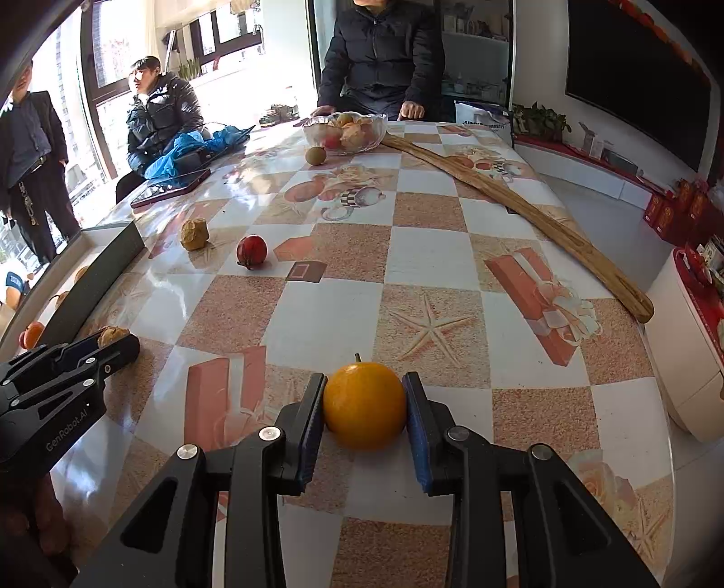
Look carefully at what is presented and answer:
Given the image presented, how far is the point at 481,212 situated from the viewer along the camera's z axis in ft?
0.746

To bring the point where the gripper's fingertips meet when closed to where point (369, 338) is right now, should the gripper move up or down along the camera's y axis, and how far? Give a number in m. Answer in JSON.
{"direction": "up", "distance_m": 0.021}

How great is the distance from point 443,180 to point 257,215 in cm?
19.8

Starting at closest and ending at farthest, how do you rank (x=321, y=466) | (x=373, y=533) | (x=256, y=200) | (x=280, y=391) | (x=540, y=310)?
(x=373, y=533) < (x=321, y=466) < (x=280, y=391) < (x=540, y=310) < (x=256, y=200)

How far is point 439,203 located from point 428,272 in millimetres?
101

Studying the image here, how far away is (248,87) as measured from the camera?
104.3 centimetres

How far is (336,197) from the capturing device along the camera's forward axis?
0.833 feet

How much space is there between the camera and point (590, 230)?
1138 millimetres

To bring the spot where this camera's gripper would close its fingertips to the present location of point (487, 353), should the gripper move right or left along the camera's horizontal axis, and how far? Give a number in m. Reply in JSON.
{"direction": "right", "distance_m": 0.064}

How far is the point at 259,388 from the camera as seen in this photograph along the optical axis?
13.1cm

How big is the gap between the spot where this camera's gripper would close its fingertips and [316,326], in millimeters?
47

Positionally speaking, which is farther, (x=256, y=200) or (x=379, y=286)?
(x=256, y=200)

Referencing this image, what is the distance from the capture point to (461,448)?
2.66 inches

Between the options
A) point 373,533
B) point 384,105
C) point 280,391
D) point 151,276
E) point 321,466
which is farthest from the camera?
point 384,105

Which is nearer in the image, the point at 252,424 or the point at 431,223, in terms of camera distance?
the point at 252,424

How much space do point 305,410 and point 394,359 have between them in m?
0.062

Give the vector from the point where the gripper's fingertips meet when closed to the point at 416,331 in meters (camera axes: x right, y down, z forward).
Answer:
(0.027, -0.024, 0.019)

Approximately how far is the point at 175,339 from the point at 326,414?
0.409 feet

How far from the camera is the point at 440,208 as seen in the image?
9.18 inches

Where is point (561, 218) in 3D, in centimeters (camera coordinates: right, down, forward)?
(19.4, -9.0, 21.5)

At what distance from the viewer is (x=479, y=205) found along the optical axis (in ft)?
0.774

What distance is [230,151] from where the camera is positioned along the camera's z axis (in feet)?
1.477

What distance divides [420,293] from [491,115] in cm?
160.7

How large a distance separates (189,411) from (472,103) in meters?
1.805

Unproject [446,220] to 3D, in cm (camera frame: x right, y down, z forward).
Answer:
(6.8, -7.4, 21.9)

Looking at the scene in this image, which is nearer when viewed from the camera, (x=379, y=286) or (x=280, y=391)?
(x=280, y=391)

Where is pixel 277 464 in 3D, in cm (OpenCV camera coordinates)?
(-2.4, 4.3, 6.6)
